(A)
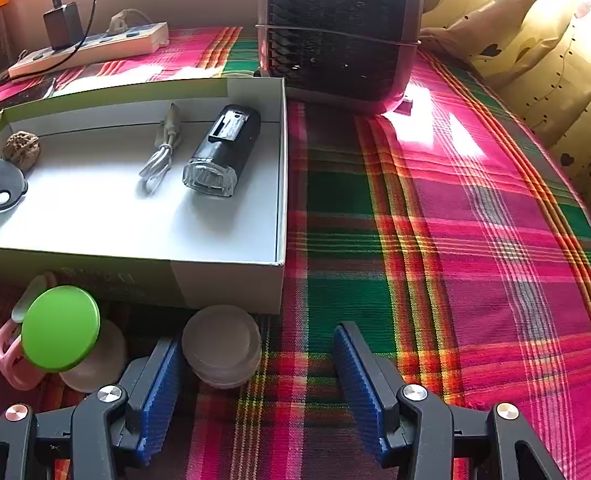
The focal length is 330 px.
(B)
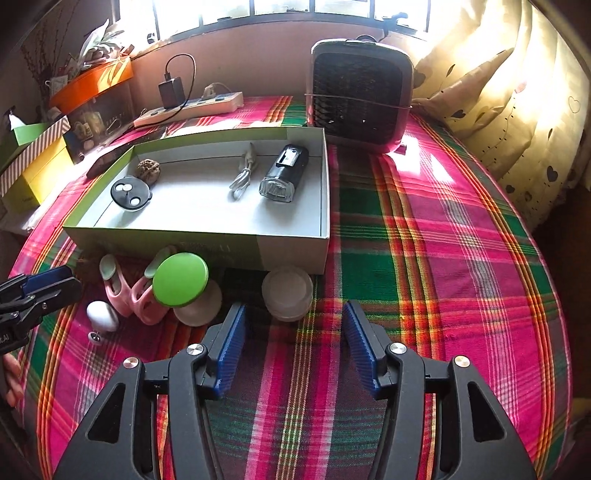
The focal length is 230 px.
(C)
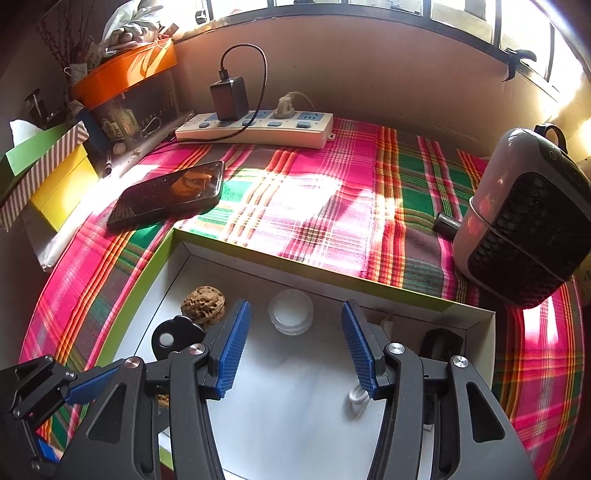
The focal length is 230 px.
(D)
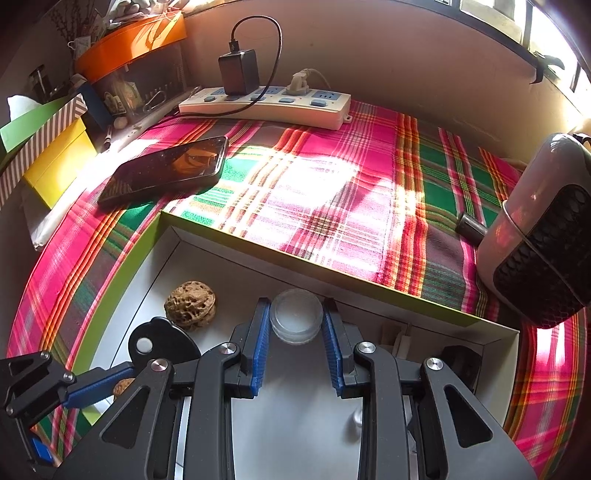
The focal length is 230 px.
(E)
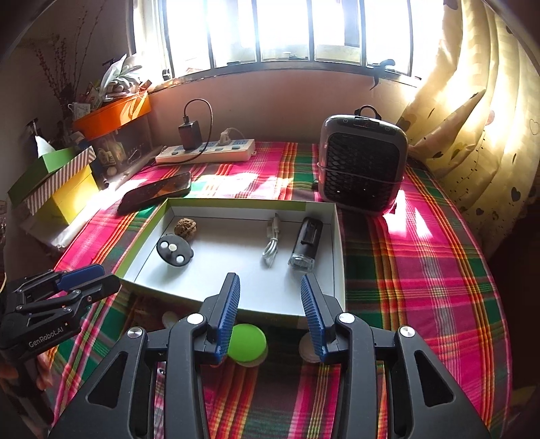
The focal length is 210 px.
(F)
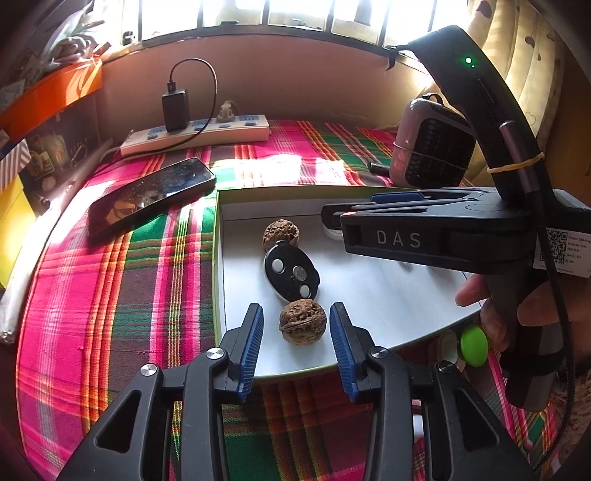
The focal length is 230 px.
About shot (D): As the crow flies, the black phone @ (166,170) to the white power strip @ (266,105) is 140 millimetres.
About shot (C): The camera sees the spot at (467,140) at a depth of 293 millimetres.
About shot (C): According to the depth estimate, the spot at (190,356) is 70 millimetres from the camera.
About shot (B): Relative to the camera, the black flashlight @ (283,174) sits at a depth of 172 millimetres.
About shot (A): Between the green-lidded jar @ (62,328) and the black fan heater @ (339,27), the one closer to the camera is the green-lidded jar.
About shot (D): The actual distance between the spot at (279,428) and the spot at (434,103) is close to 445 millimetres.
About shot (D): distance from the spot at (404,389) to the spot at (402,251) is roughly 104 millimetres
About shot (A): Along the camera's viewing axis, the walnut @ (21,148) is 161 millimetres out.
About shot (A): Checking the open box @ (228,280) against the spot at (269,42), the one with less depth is the open box @ (228,280).
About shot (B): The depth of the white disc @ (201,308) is 118 millimetres.
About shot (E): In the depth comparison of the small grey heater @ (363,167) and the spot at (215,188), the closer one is the small grey heater @ (363,167).
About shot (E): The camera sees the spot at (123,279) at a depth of 178 millimetres.
